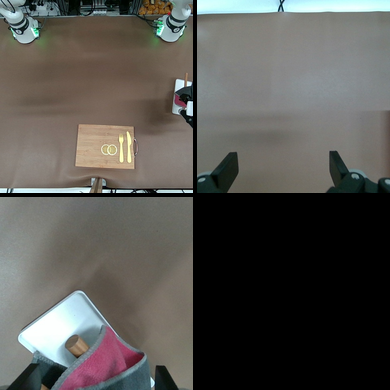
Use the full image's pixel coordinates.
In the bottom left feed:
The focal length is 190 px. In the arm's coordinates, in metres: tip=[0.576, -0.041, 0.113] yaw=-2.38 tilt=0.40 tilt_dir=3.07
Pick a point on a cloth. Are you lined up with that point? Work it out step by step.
Cloth: at (99, 381)
Spot straight below the gripper: (98, 375)
Gap right in the image ≈ 0.000 m
Gap up in the image ≈ -0.006 m
Image right, in the arm's axes = (cos(yaw), sin(yaw)) = (cos(-2.38), sin(-2.38)) = (-0.724, -0.690)
Image up, in the arm's axes = (-sin(yaw), cos(yaw)) = (0.690, -0.724)
Move = gap right × image right + gap up × image up = 0.000 × (-0.724, -0.690) + (-0.006) × (0.690, -0.724) = (-0.004, 0.004) m
Goal = tip + move = (0.576, -0.041) + (-0.004, 0.004) = (0.572, -0.037) m
Length of the move = √((-0.004)² + 0.004²) = 0.006 m
Lined up (within 0.02 m)? 0.006 < 0.02, so yes
